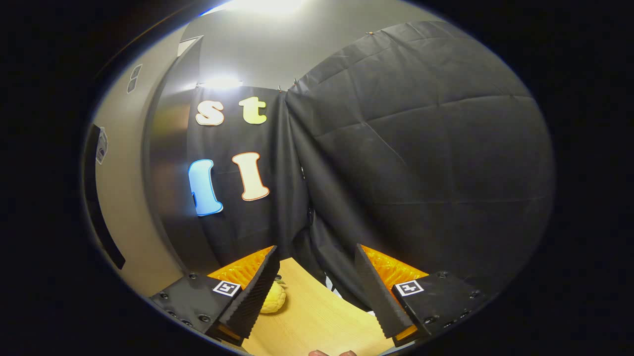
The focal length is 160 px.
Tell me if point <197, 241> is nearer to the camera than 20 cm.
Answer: no
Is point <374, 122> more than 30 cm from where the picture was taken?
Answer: yes
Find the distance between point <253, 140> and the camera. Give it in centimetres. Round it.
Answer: 94 cm
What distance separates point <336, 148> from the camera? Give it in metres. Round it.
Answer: 0.75 m
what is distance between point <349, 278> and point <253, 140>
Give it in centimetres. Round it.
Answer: 120 cm
